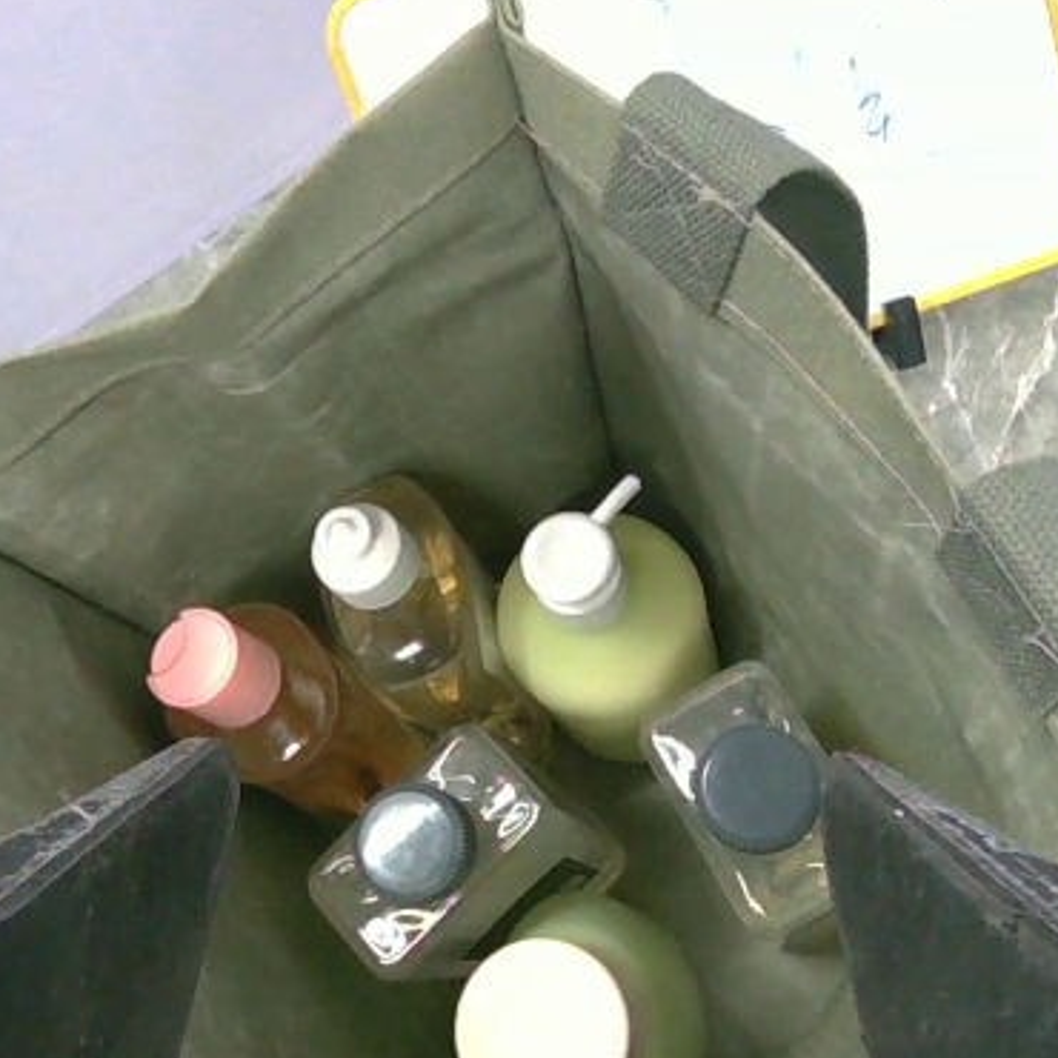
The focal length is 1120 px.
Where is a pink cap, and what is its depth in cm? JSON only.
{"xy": [215, 673], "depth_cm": 33.5}
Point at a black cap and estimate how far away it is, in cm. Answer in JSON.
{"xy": [756, 779], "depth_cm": 30.9}
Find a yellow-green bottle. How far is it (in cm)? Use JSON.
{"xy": [604, 610], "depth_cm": 36.9}
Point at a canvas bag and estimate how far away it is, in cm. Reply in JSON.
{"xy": [533, 287], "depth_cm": 33.5}
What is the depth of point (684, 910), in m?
0.474
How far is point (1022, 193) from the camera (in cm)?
49.1
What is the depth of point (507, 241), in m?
0.309
